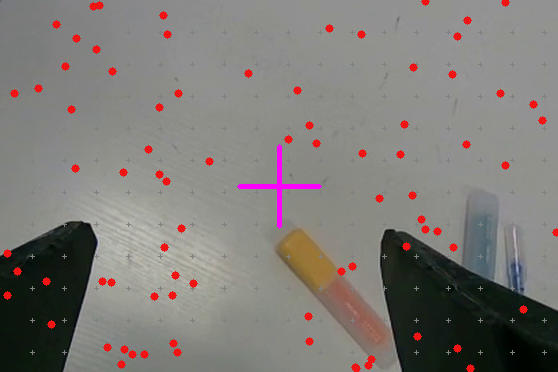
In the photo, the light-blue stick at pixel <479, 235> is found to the right of the gripper.
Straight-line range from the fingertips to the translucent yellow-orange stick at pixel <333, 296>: 24.5 centimeters.
